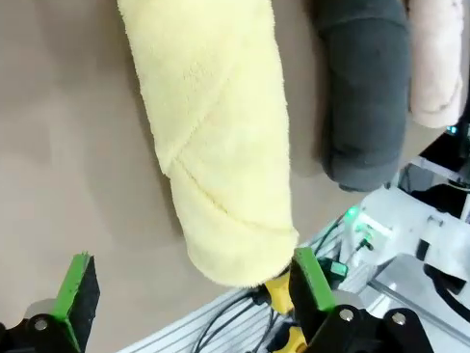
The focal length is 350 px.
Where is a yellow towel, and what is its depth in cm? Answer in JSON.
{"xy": [208, 110], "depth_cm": 17.4}
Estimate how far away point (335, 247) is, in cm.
68.6
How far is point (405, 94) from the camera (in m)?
0.254
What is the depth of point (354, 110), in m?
0.264
